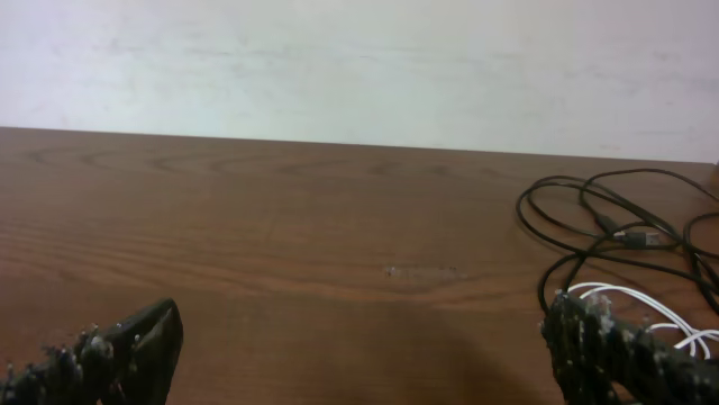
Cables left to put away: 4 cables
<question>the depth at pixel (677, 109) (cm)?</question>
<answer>Maybe 55.5 centimeters.</answer>
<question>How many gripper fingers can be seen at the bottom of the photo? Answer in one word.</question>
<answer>Two</answer>
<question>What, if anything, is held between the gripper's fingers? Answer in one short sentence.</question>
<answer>The gripper isn't holding anything between its fingers.</answer>
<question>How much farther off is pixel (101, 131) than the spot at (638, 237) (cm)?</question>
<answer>I'd say 21.8 centimeters.</answer>
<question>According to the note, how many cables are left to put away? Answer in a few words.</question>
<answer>4 cables</answer>
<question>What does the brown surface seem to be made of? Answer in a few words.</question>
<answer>Wood or wood-look laminate</answer>
